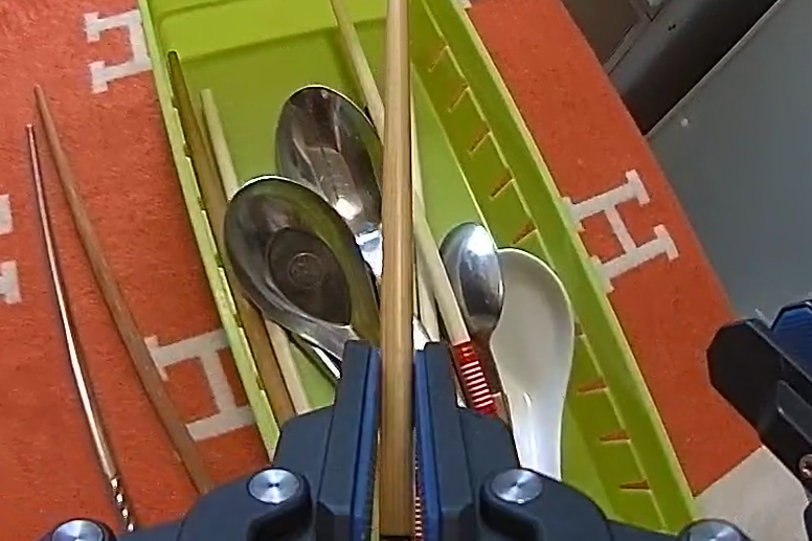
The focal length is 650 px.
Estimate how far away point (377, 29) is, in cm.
28.6
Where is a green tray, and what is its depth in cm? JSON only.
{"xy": [249, 29], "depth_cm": 26.1}
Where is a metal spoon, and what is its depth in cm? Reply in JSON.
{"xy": [296, 261], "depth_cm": 21.5}
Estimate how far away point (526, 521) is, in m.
0.073
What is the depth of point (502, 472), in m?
0.083
